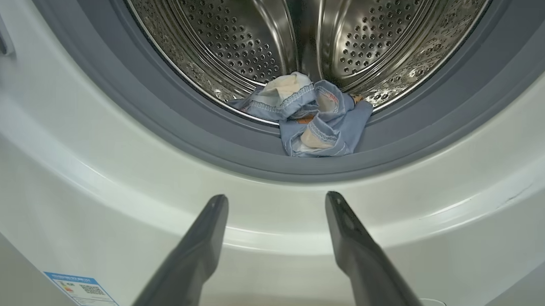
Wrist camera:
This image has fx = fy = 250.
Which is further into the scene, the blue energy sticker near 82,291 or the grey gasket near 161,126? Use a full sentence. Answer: When the blue energy sticker near 82,291 and the grey gasket near 161,126 are compared by camera distance, the farther is the blue energy sticker.
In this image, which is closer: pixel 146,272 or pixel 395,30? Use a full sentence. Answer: Weighing pixel 146,272 against pixel 395,30 for camera distance, the nearer is pixel 146,272.
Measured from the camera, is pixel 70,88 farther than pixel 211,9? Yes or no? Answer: No
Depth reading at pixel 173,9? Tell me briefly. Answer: Pixel 173,9 is at a depth of 44.2 cm.
